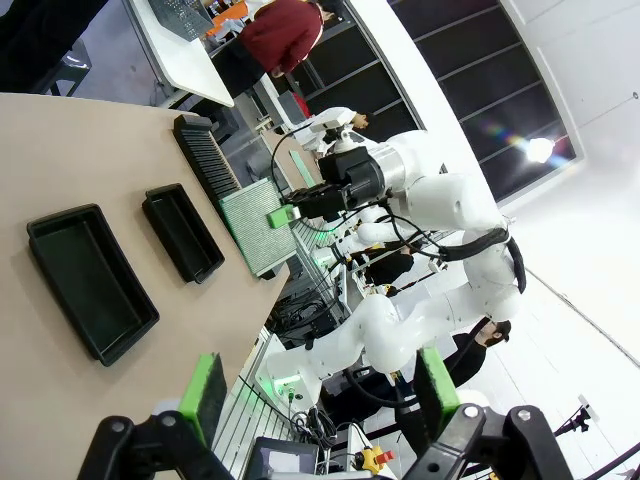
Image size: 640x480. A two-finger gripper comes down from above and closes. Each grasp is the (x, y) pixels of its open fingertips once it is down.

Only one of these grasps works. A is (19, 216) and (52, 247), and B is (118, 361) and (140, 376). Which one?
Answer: A

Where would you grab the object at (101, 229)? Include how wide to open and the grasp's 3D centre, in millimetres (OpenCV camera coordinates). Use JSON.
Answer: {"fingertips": [[132, 319], [151, 335]], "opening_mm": 38, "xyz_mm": [-249, 115, 456]}

